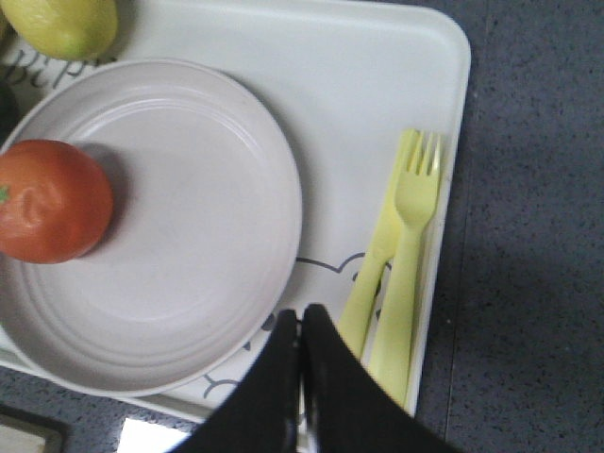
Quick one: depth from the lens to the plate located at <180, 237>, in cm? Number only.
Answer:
28.9
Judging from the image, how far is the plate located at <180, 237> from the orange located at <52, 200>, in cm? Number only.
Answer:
7.4
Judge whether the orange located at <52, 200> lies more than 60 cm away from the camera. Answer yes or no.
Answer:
No
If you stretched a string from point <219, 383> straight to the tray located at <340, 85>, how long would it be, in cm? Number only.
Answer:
19.5
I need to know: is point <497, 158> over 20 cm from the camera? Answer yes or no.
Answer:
Yes
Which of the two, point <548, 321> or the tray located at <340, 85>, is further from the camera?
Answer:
tray located at <340, 85>
